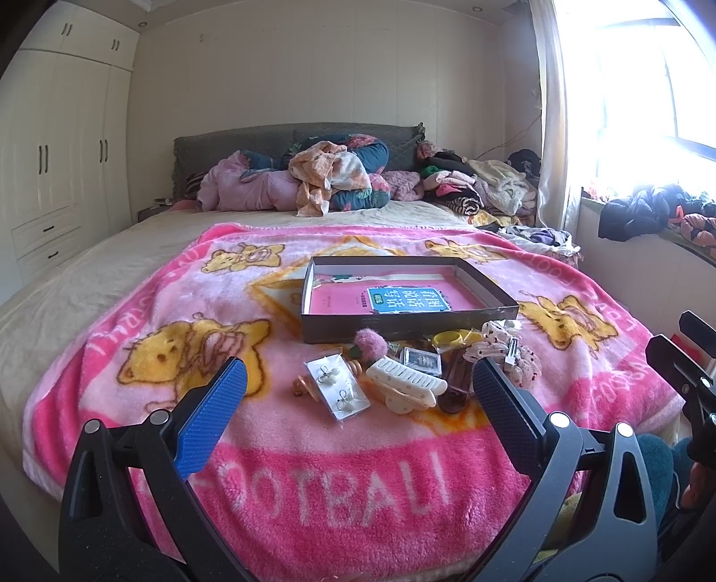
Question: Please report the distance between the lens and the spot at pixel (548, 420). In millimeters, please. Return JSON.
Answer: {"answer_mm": 62}

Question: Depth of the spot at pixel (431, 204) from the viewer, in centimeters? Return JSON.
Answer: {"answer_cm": 170.6}

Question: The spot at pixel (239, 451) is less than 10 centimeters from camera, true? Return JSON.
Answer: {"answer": false}

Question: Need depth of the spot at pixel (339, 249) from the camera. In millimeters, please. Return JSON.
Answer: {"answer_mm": 692}

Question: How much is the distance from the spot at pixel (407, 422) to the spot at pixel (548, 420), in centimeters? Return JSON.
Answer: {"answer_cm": 18.6}

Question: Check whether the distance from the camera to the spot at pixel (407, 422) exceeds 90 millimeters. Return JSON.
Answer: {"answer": true}

